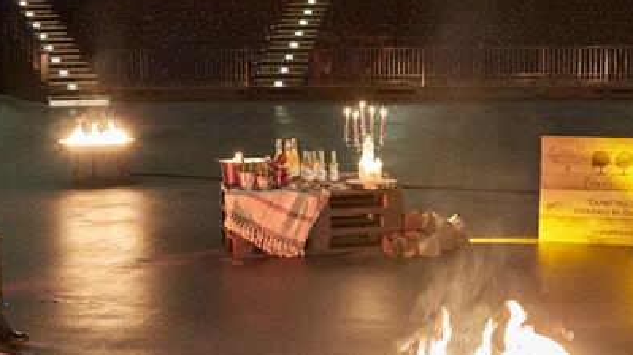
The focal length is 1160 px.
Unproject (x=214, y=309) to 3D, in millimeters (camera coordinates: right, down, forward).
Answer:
(-623, 817, 7257)

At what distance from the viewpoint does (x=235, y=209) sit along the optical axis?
8.83 m

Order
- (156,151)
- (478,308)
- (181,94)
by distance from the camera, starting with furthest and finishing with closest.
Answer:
(181,94) → (156,151) → (478,308)

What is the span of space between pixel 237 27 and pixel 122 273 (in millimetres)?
22816

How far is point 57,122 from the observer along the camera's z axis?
71.5 ft

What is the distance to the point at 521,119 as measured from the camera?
21305 millimetres

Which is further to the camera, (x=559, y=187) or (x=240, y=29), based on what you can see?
(x=240, y=29)

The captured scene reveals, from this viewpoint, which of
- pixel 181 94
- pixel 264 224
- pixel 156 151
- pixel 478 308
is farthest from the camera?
pixel 181 94

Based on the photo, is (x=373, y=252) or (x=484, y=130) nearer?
(x=373, y=252)

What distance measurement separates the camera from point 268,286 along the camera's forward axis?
7.89 meters

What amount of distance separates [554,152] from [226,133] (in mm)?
10791

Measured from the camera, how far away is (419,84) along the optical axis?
28.1m

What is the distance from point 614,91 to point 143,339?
73.0ft

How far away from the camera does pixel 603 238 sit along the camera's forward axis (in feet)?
29.5

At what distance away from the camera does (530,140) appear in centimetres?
1750

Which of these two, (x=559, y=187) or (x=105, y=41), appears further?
(x=105, y=41)

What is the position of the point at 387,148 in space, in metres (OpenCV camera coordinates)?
(1.03, -0.42, 16.64)

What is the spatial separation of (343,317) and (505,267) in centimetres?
180

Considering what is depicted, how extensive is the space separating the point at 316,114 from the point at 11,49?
10.5 m

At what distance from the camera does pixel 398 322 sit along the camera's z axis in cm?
683

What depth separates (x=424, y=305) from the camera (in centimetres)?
720

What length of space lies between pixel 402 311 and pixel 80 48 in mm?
24108

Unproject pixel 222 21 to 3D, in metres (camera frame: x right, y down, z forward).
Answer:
(-2.47, -4.14, 30.95)
